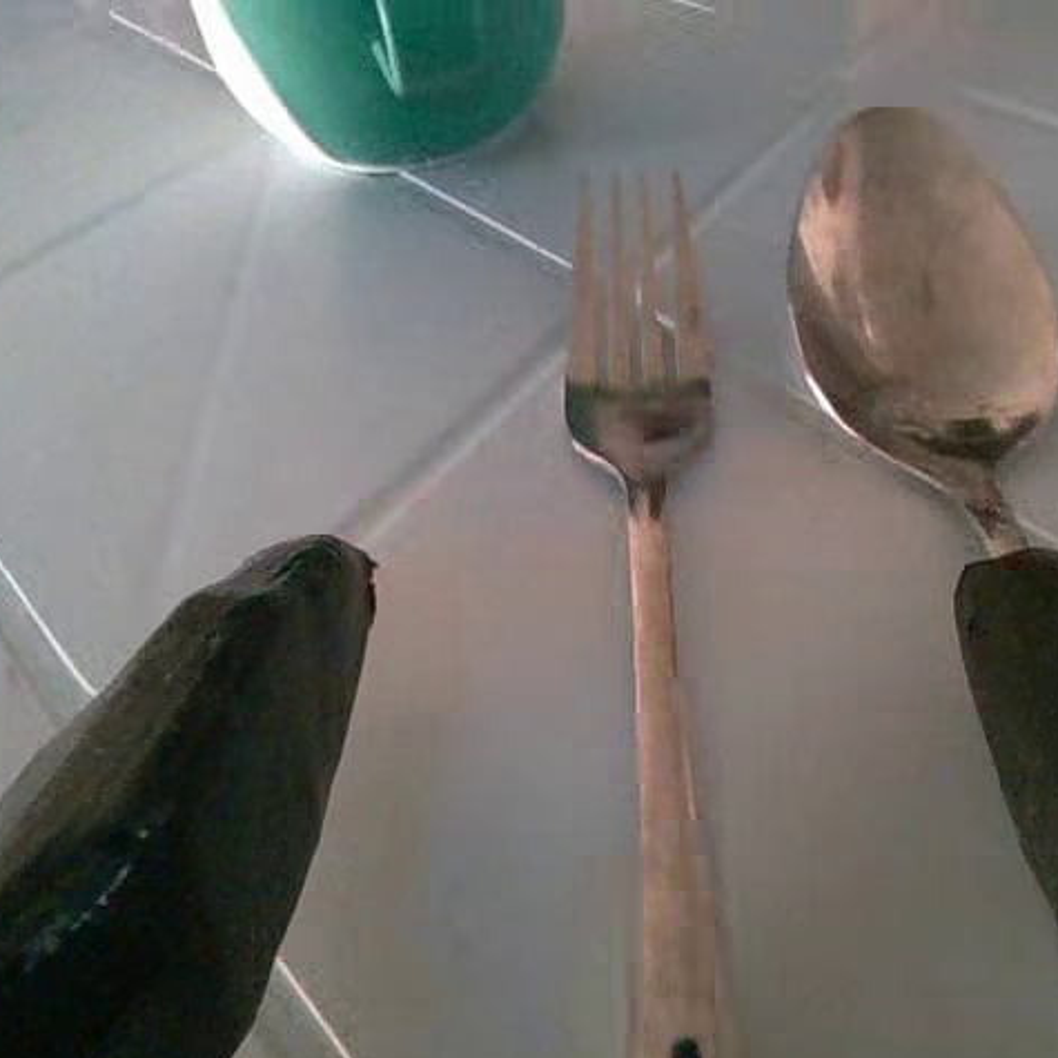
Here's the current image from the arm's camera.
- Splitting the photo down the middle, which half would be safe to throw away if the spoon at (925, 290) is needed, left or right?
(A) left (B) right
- (A) left
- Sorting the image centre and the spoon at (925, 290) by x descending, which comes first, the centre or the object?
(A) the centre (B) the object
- (B) the object
